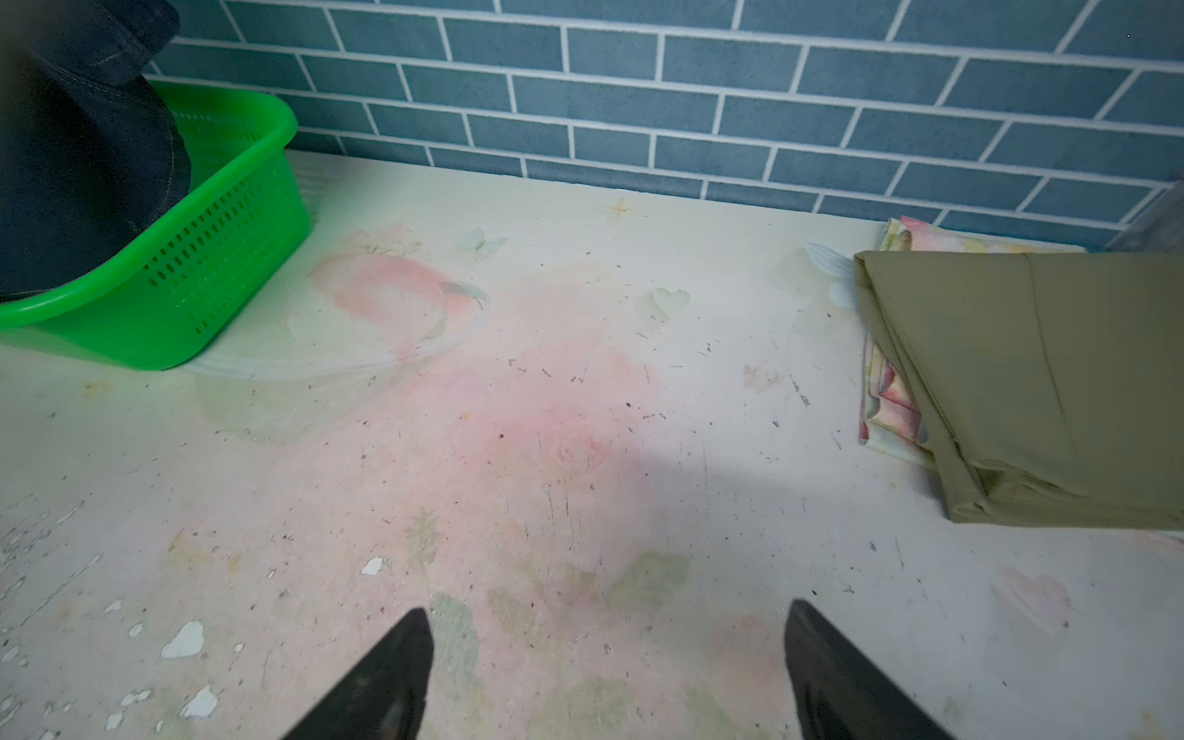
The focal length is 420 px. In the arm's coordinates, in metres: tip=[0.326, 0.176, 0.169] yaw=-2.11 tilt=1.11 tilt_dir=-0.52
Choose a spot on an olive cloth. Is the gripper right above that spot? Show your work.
Olive cloth: pixel (1033, 348)
Going straight down, the gripper lands at: (604, 678)
Offset right in the image ≈ 0.295 m
Offset up in the image ≈ 0.174 m
Image right, in the arm's axes = (cos(yaw), sin(yaw)) = (cos(-2.11), sin(-2.11)) = (-0.513, -0.858)
Image up, in the arm's axes = (-sin(yaw), cos(yaw)) = (0.858, -0.513)
Move = offset right × image right + offset up × image up = 0.295 × (-0.513, -0.858) + 0.174 × (0.858, -0.513) = (-0.002, -0.342) m
New position = tip + move = (0.326, 0.176) + (-0.002, -0.342) = (0.324, -0.166) m
Distance to move = √((-0.002)² + (-0.342)²) = 0.342 m
Lined up (within 0.02 m)? 0.342 ≥ 0.02, so no
